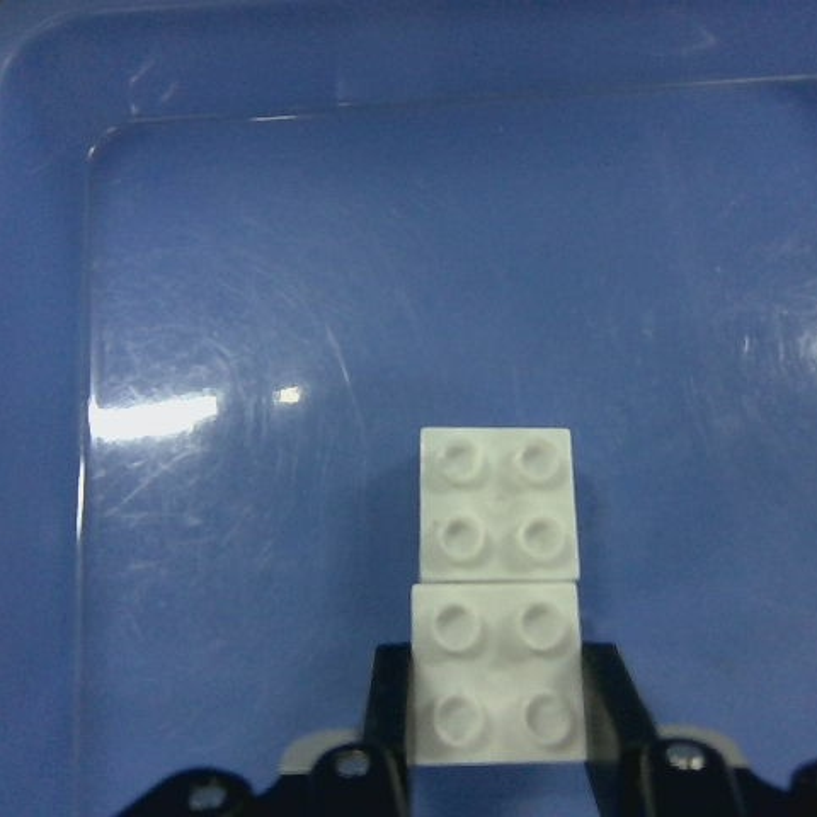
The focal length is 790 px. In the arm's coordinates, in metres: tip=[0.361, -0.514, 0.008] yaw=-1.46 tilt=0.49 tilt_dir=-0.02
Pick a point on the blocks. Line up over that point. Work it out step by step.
Blocks: at (497, 509)
Spot straight below the gripper: (497, 698)
Error right in the picture ≈ -0.001 m
Error up in the picture ≈ 0.035 m
Picture right, in the arm's axes = (cos(yaw), sin(yaw)) = (cos(-1.46), sin(-1.46)) = (0.111, -0.994)
Picture up, in the arm's axes = (-sin(yaw), cos(yaw)) = (0.994, 0.111)
Move = error right * picture right + error up * picture up = -0.001 * (0.111, -0.994) + 0.035 * (0.994, 0.111) = (0.035, 0.005) m
Target = tip + move = (0.361, -0.514) + (0.035, 0.005) = (0.396, -0.509) m
Distance to move = sqrt(0.035^2 + 0.005^2) = 0.035 m
Already lined up (within 0.02 m)? 0.035 >= 0.02, so no
